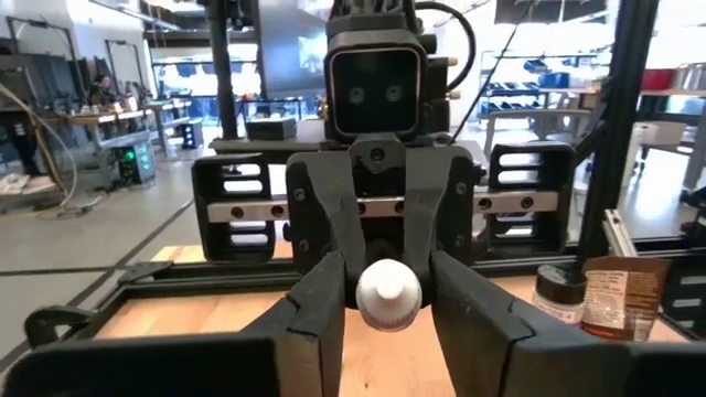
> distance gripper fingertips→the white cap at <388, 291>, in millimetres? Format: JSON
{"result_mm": 16}
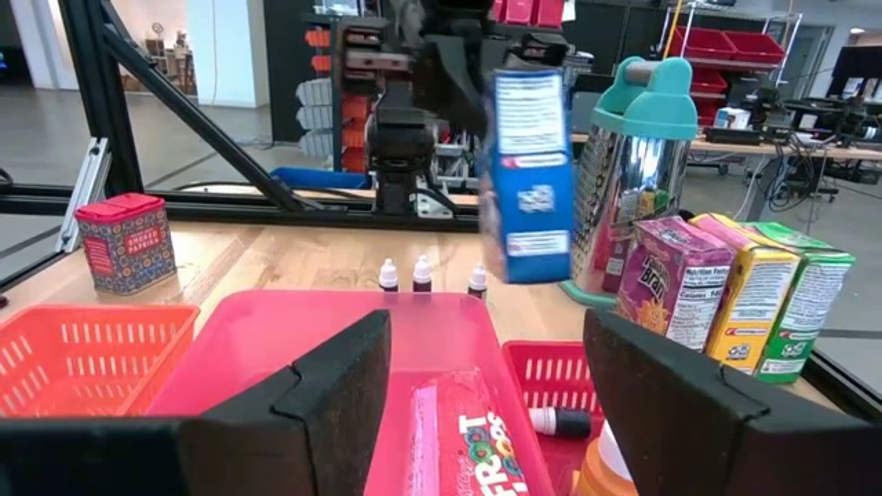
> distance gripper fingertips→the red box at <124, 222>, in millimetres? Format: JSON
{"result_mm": 428}
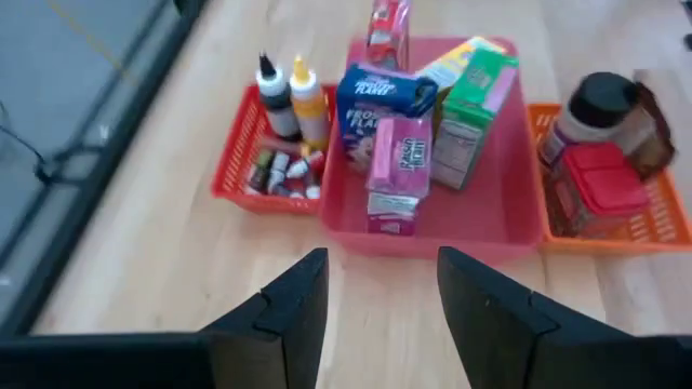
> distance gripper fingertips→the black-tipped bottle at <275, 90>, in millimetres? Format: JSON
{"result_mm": 285}
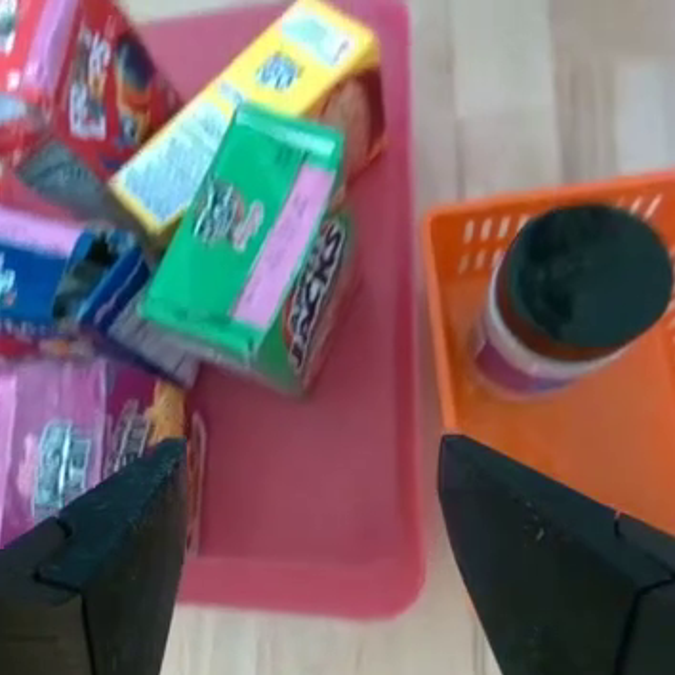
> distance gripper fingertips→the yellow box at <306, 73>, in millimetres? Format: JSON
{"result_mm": 188}
